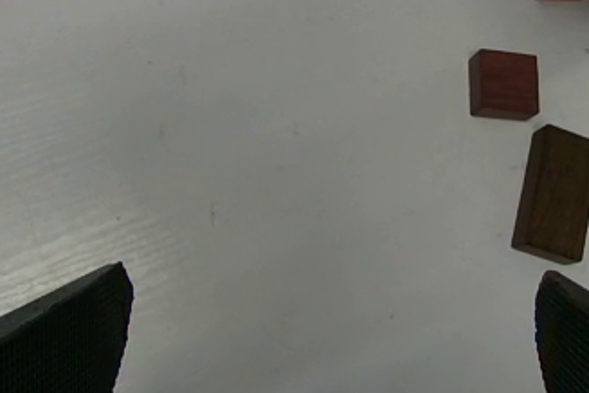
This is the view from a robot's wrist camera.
To move the dark long block at (557,191) toward the middle of the image, do I slide it right or left? Answer in JSON. -> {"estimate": "left"}
Looking at a transparency of this image from its reverse side, is the dark long block at (557,191) to the right or left? Answer in JSON. -> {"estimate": "left"}
In the camera's view, would moving the gripper a little to the right bring it sideways nearer to the dark cube at (503,83)? Answer in JSON. -> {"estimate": "yes"}
